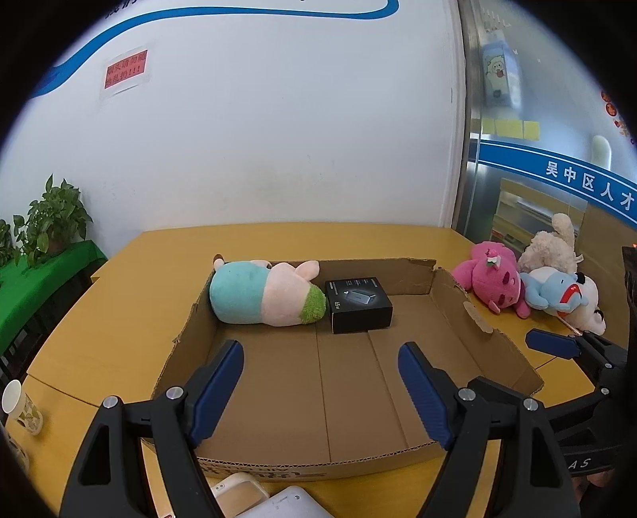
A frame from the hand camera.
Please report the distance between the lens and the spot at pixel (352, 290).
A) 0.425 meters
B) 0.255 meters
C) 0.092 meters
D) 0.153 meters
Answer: A)
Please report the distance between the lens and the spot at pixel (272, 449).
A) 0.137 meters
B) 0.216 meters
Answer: B)
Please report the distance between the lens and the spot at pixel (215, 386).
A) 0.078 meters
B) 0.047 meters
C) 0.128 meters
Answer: A)
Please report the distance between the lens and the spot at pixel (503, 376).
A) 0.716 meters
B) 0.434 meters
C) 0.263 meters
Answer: C)
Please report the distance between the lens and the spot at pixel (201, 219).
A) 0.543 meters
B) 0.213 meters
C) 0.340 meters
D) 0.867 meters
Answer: D)
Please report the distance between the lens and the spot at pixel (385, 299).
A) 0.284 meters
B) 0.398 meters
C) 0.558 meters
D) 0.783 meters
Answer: B)
